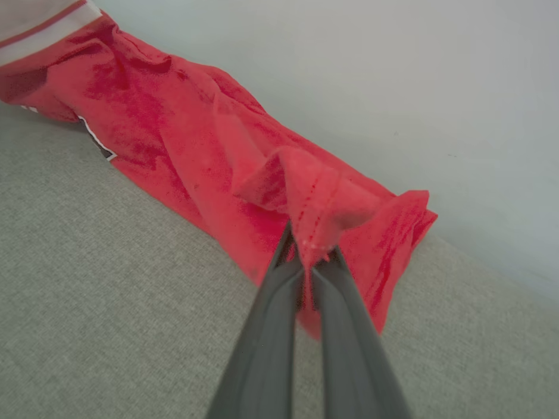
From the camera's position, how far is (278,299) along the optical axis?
0.231ft

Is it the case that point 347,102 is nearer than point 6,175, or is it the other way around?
point 6,175

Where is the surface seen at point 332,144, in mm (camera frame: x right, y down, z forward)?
(78, -96, 423)

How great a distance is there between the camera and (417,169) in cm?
36.6

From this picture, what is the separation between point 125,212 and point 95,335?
8.1 centimetres

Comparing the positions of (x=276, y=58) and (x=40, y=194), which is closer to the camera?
(x=40, y=194)

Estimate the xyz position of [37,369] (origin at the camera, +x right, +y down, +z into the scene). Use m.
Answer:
(-0.119, 0.079, 0.147)

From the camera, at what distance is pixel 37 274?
17.4 centimetres

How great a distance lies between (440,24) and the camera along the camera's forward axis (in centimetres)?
25.8

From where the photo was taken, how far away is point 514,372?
0.594 feet

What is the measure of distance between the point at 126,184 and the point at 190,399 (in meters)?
0.15

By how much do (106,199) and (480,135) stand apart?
356 mm

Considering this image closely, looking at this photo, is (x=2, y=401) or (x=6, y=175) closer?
(x=2, y=401)

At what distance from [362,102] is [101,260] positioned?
319 mm

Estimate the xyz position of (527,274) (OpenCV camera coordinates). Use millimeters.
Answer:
(336, 88, 363)

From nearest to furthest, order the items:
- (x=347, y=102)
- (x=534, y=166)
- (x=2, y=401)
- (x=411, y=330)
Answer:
1. (x=2, y=401)
2. (x=411, y=330)
3. (x=534, y=166)
4. (x=347, y=102)

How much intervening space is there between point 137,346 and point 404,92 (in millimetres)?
337

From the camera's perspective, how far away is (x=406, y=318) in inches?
7.56

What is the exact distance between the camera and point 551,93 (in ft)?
0.77

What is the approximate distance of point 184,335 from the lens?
16.5 centimetres

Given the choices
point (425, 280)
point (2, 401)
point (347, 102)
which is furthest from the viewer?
point (347, 102)

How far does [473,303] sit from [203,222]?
0.21m

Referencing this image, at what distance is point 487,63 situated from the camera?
0.25 meters
